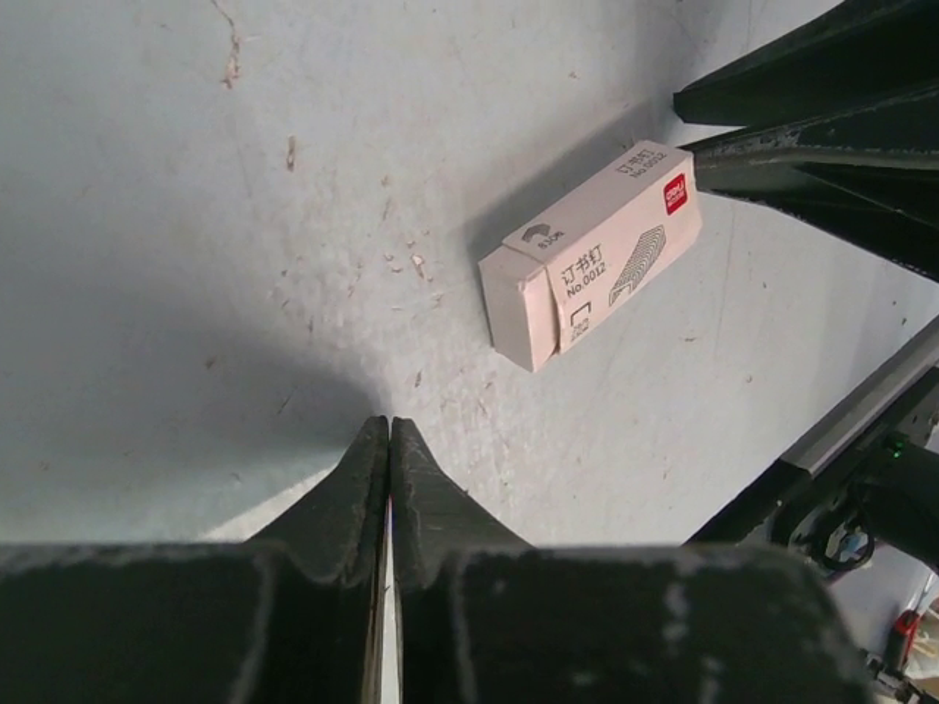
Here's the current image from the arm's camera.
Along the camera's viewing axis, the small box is 6 inches out.
